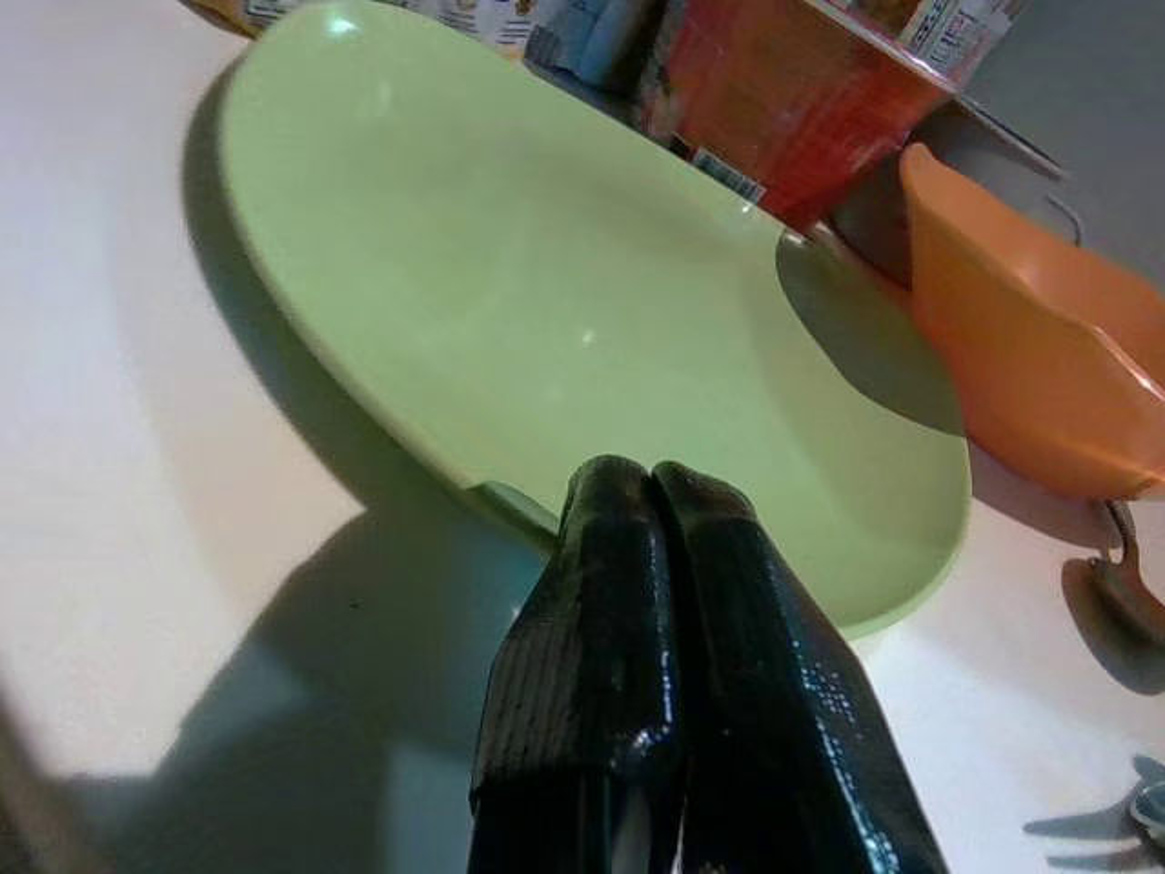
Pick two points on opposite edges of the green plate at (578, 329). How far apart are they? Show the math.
Real size ≈ 19.5 cm
Opposite edges: (223, 120), (954, 550)
Size in pixels = √((954 - 223)² + (550 - 120)²) = 848 px
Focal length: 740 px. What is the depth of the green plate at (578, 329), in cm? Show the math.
Depth = focal length · real size / size in pixels = 740 · 19.5 / 848 = 17.0 cm
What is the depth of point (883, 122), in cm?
28.5
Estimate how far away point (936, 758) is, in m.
0.14
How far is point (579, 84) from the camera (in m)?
0.34
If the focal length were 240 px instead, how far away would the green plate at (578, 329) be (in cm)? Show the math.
Depth = focal length · real size / size in pixels = 240 · 19.5 / 848 = 5.5 cm
